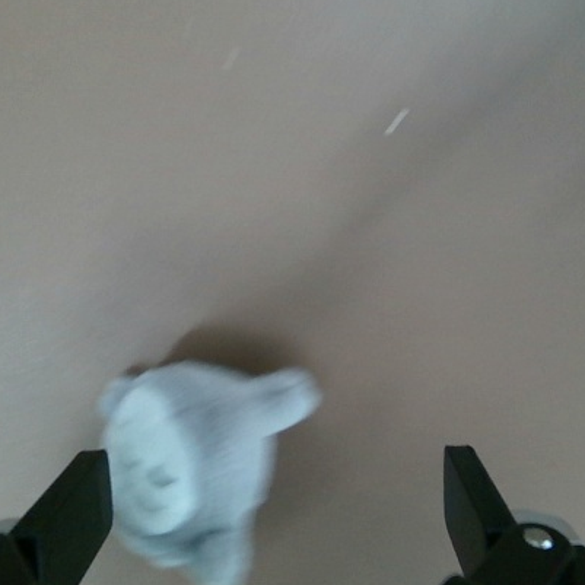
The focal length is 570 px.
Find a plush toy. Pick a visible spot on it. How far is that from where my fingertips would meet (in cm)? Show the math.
Where the fingertips would meet: pixel (278, 457), depth ≈ 16.4 cm
Plush toy: pixel (190, 425), depth ≈ 24.9 cm
Forward = object depth - fingertip depth = 24.9 - 16.4 = 8.5 cm
Right of the fingertips ≈ -4.5 cm
Down from the fingertips ≈ 1.7 cm
Total distance = √(forward² + right² + down²) = √(8.5² + (-4.5)² + 1.7²) = 9.8 cm
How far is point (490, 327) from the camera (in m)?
0.30
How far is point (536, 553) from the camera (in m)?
0.10
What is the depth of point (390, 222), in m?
0.29
